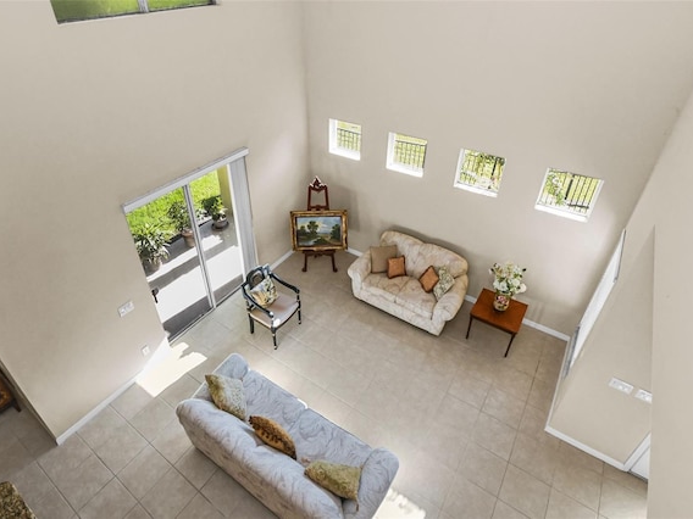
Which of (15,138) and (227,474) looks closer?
(15,138)

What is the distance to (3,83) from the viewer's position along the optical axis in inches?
144

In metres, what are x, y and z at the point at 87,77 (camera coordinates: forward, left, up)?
(4.21, 2.52, 1.78)

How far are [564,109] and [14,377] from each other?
705cm

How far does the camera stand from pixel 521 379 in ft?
20.2

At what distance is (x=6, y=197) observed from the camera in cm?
397

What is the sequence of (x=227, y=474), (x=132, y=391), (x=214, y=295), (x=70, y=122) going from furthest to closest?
(x=214, y=295), (x=132, y=391), (x=227, y=474), (x=70, y=122)

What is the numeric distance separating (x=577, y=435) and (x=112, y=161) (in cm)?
641

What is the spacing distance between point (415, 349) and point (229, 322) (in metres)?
3.06

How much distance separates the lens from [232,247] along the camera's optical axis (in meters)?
8.47

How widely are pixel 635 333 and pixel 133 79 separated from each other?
5.83 meters

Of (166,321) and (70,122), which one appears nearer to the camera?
(70,122)

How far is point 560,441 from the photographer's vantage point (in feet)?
17.7

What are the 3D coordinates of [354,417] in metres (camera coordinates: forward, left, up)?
(5.66, -0.11, -2.12)

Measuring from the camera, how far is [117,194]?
4877mm

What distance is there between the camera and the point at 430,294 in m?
6.92

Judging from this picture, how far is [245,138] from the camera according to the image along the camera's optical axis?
21.0 ft

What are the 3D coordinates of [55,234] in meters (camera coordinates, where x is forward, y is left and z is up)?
(4.46, 3.00, 0.26)

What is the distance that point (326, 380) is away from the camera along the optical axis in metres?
6.13

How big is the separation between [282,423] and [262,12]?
213 inches

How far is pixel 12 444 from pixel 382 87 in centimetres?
682

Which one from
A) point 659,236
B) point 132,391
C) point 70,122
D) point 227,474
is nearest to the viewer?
point 659,236
